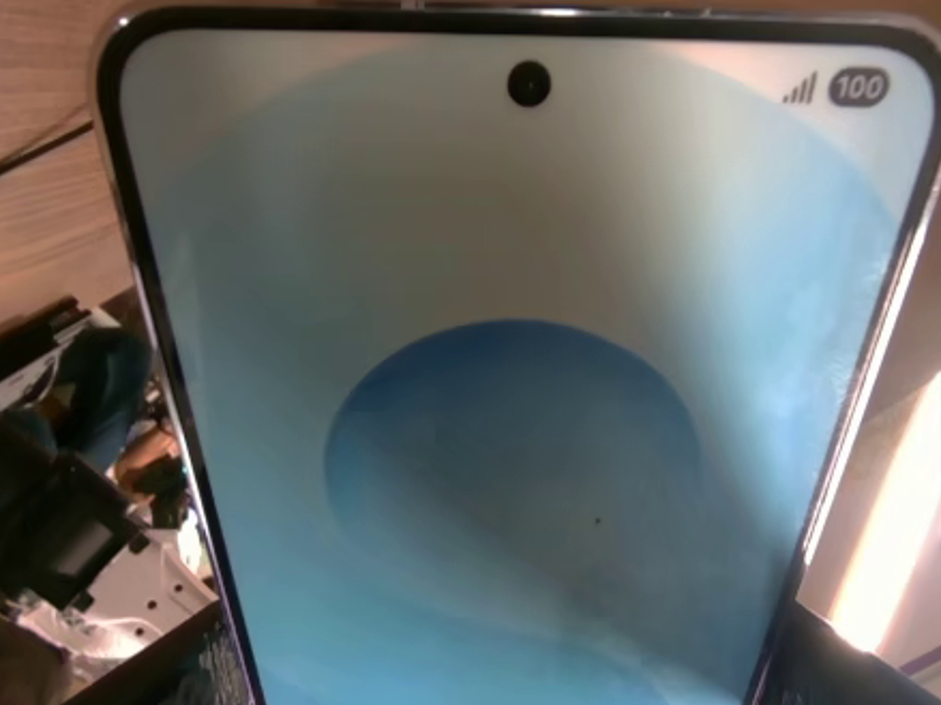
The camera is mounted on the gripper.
Estimate the distance from the camera to the phone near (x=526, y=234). Roughly is fine. -> 65 mm
Alignment to the phone, two components please: lateral and vertical. Roughly is fine. -> Right 3 mm and up 56 mm
